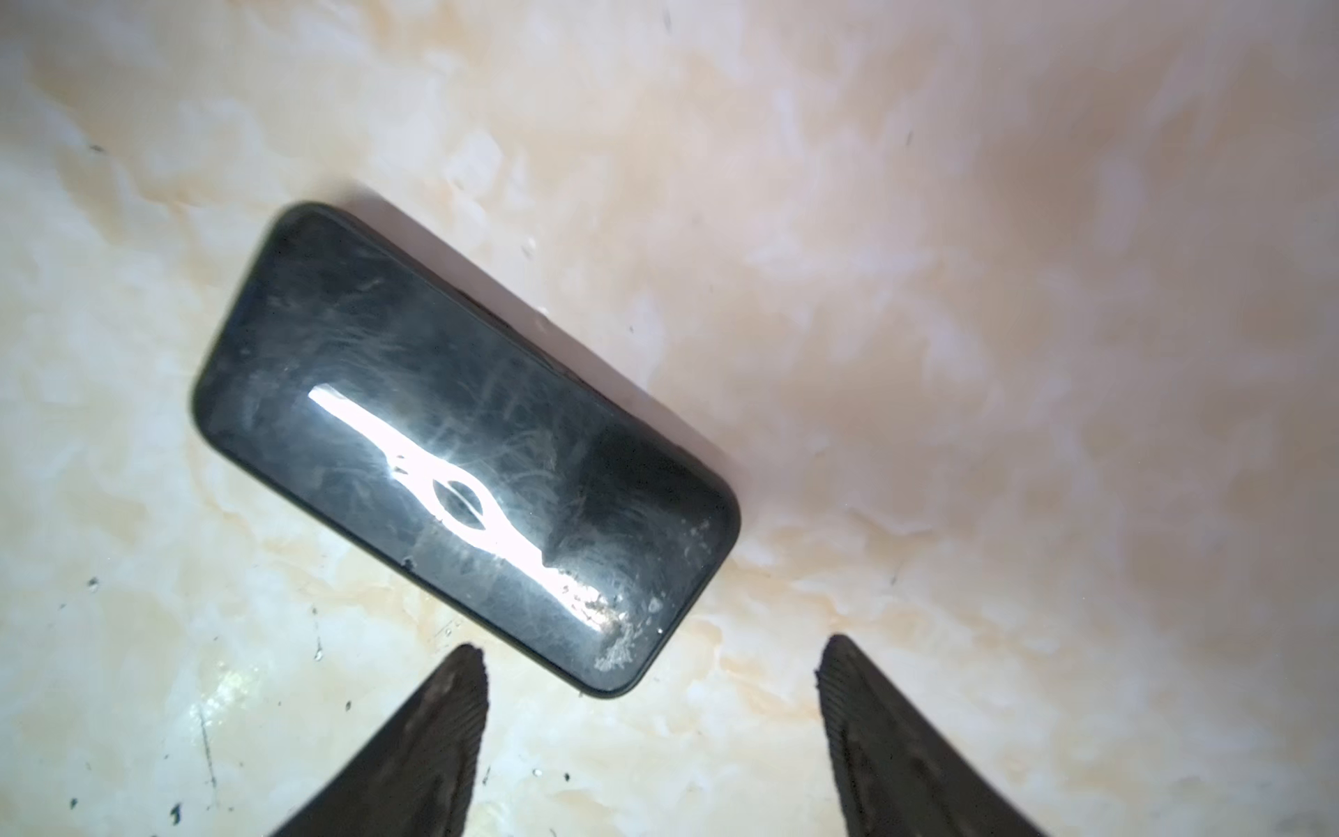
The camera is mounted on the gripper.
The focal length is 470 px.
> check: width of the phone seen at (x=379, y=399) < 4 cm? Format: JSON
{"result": false}
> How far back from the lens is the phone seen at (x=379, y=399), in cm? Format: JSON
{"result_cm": 13.3}
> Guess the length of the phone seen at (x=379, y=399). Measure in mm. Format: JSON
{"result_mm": 151}
